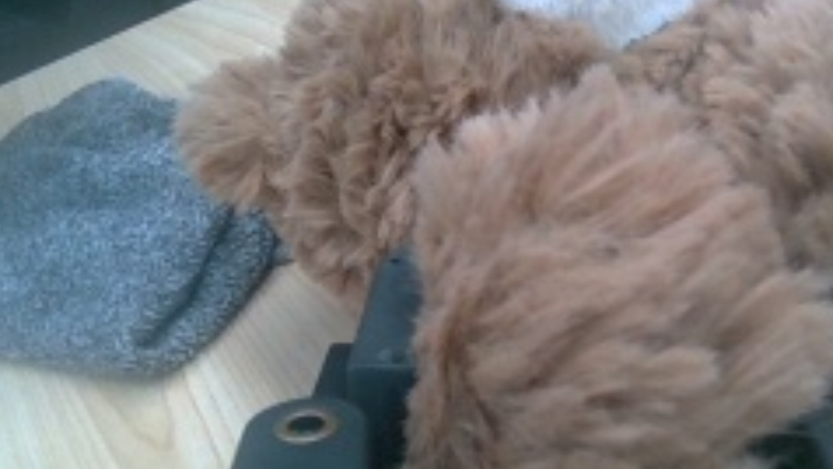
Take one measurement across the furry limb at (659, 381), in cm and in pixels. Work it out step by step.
Actual size ≈ 3.9 cm
Edge pixels: (417, 367), (822, 391)
Size in pixels = sqrt((822 - 417)^2 + (391 - 367)^2) = 406 px
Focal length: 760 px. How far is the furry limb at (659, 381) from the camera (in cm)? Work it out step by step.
Depth = focal length * actual size / size in pixels = 760 * 3.9 / 406 = 7.3 cm
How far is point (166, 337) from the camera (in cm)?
22.5
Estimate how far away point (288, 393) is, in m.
0.212
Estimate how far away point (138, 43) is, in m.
0.415
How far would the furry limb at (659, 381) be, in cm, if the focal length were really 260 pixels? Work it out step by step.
Depth = focal length * actual size / size in pixels = 260 * 3.9 / 406 = 2.5 cm
